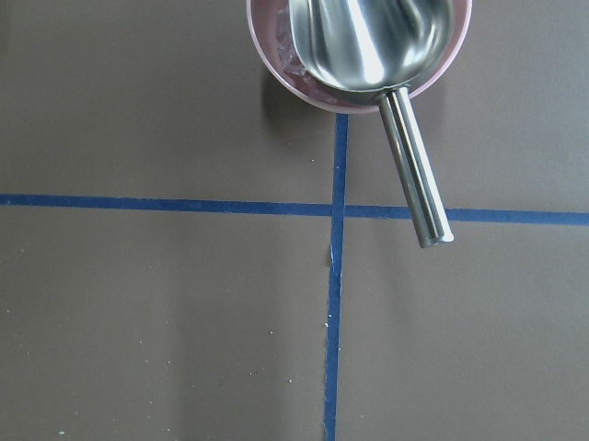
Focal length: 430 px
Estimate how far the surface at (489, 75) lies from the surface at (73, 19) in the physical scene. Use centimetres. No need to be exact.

About 36 centimetres.

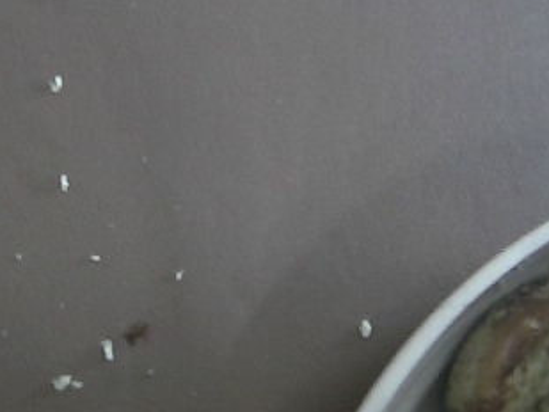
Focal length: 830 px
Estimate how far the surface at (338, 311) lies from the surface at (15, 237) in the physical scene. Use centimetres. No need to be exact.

About 7 centimetres.

